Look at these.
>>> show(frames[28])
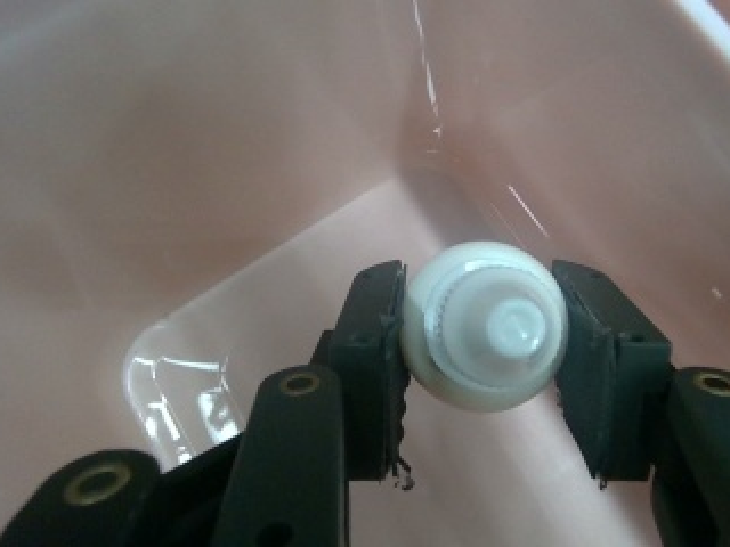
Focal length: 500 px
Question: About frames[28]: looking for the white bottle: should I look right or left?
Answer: right

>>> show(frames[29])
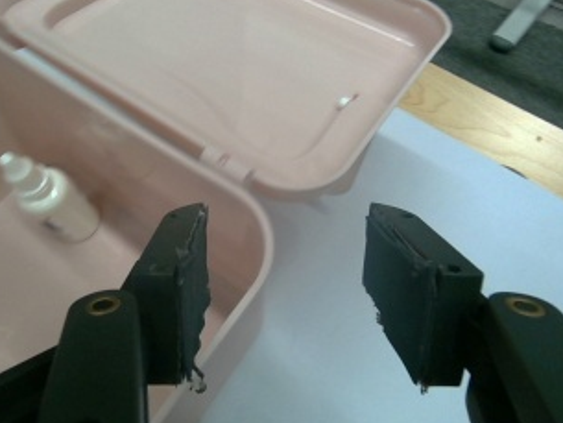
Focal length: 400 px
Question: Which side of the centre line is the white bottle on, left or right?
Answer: left

